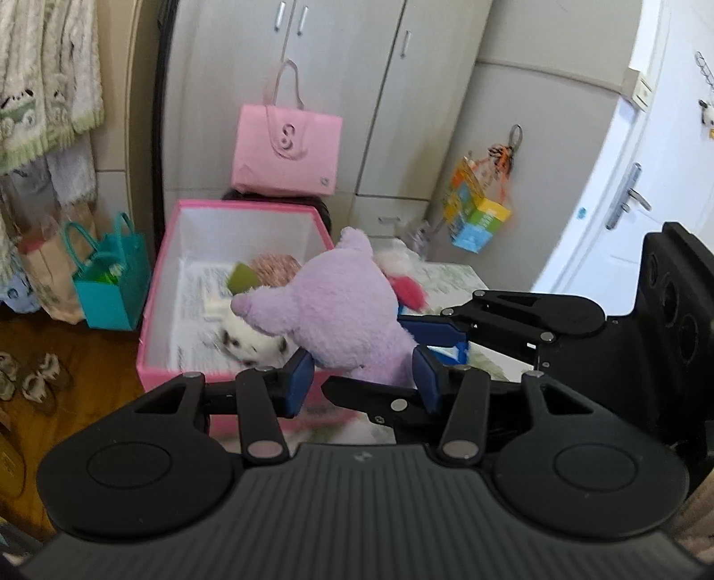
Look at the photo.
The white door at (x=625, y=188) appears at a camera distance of 69.6 cm.
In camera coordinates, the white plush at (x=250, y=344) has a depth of 32.5 cm.
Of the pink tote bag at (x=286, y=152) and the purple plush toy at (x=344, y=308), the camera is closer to the purple plush toy.
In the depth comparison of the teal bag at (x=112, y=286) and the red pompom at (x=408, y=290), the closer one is the red pompom.
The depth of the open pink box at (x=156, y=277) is 28.7 cm.
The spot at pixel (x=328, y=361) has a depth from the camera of 14.3 cm.
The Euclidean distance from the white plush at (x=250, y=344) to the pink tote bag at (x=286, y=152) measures 74.7 cm.
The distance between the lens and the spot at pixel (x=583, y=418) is 6.0 cm.
